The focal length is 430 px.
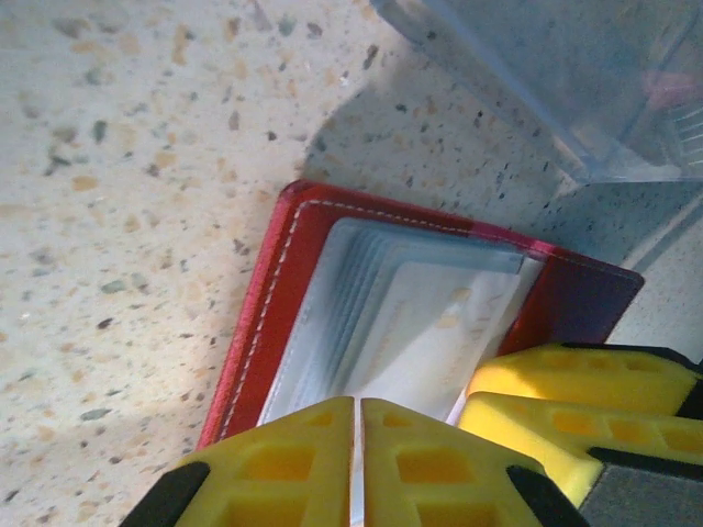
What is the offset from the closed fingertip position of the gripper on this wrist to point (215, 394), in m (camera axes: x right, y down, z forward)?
(-0.029, -0.008, -0.007)

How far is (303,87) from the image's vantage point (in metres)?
0.072

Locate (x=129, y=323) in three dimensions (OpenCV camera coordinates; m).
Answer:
(-0.038, 0.010, 0.074)

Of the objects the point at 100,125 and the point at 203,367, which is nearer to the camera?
the point at 100,125

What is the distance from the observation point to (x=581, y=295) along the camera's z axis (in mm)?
163

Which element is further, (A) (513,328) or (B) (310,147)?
(A) (513,328)

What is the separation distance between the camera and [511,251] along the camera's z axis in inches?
4.51

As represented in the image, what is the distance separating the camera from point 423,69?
0.084 meters

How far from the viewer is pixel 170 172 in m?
0.066

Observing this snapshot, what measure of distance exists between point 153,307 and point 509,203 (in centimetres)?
9.7

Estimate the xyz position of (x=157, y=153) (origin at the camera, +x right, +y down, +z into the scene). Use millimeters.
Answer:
(-29, -16, 63)

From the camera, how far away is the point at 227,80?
2.53 inches

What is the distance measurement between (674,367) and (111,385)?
0.154m

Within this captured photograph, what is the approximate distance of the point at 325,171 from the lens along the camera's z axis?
0.082 metres

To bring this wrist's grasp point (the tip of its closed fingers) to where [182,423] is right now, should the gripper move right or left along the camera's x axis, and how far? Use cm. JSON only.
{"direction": "left", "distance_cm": 3.8}

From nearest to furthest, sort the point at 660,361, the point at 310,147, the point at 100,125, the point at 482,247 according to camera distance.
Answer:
the point at 100,125 → the point at 310,147 → the point at 482,247 → the point at 660,361

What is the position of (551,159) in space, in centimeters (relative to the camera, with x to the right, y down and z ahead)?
(5.9, -3.0, 12.5)

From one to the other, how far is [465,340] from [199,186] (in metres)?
0.082

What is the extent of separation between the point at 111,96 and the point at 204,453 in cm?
5.4

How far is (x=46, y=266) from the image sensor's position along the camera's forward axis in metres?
0.062

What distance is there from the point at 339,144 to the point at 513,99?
4.8 cm

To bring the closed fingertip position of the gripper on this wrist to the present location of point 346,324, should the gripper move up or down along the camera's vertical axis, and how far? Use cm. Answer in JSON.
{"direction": "up", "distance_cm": 2.2}

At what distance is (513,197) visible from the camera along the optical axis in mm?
123

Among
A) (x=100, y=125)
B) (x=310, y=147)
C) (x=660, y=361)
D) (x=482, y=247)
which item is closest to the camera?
(x=100, y=125)

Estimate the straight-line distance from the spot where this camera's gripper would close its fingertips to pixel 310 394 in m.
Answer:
0.012

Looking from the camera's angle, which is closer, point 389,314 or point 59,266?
point 59,266

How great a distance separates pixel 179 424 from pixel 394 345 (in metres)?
0.050
